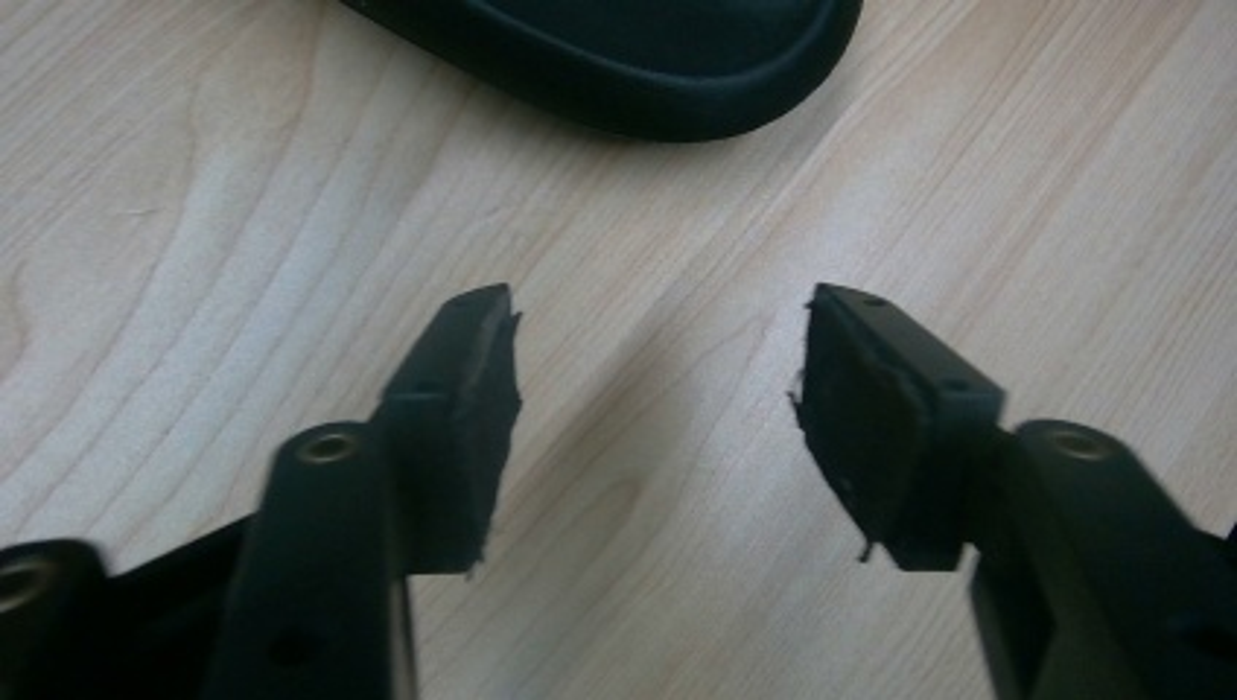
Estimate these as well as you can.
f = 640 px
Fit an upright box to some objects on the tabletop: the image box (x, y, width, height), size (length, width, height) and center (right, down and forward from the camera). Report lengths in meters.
black plastic object: [796, 286, 208, 286]; [0.046, 0.011, 0.064]; [0.043, 0.012, 0.116] m

